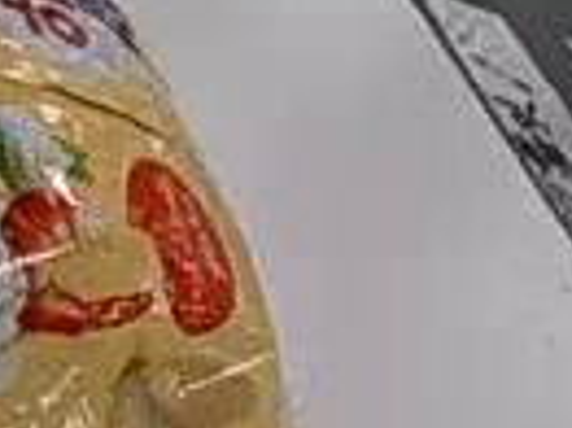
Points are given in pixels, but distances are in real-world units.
Query: Give me the direct distance from the point at x=499, y=290 to the point at x=281, y=286.
Result: 12.3 cm
Query: Judging from the image, how far is the point at x=530, y=369 from the point at x=360, y=207?
Result: 9.0 cm
Query: What's the range from the camera to the point at x=237, y=107?
Result: 39.6 cm
Query: From the camera's point of view, is the point at x=281, y=286 or the point at x=530, y=369 farther away?
Result: the point at x=530, y=369
